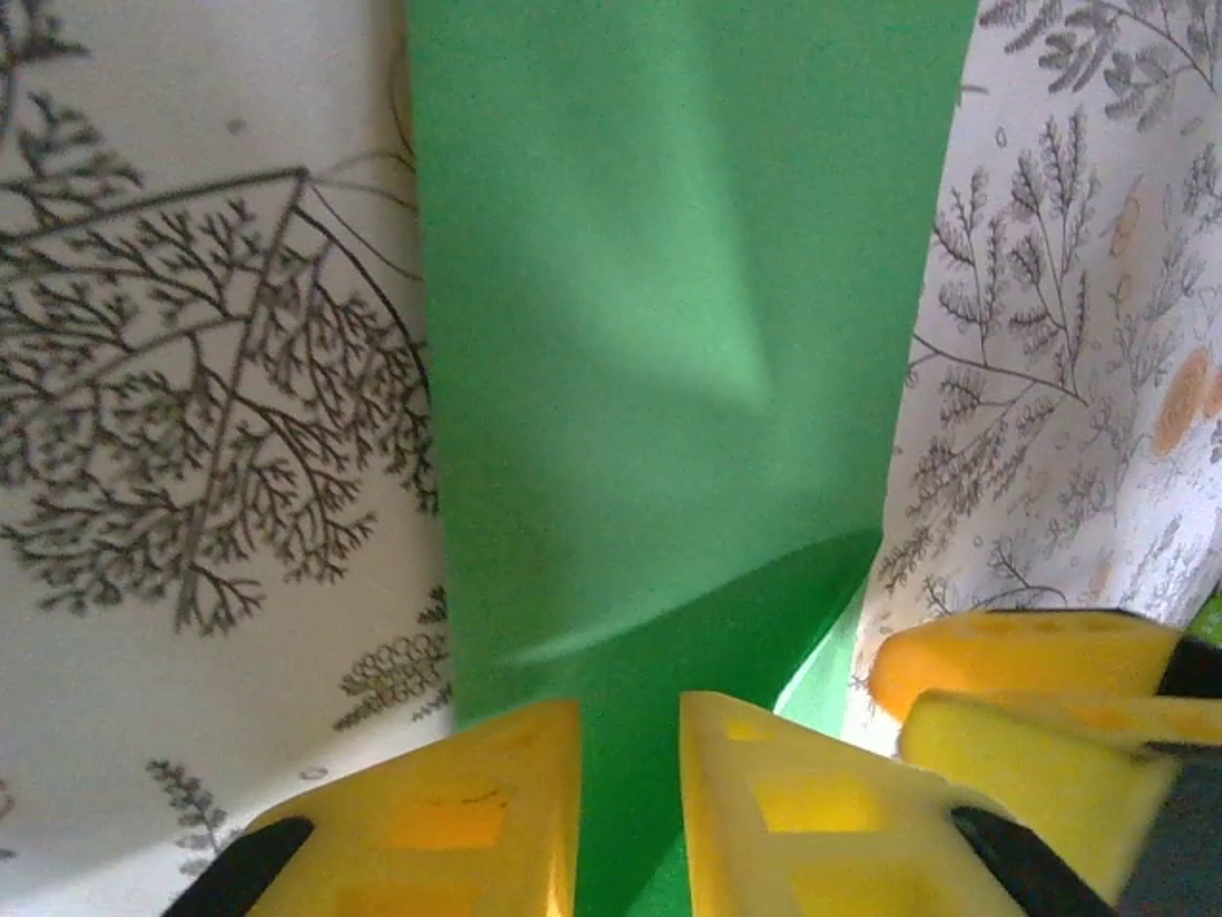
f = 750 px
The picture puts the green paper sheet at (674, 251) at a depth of 0.098 m.
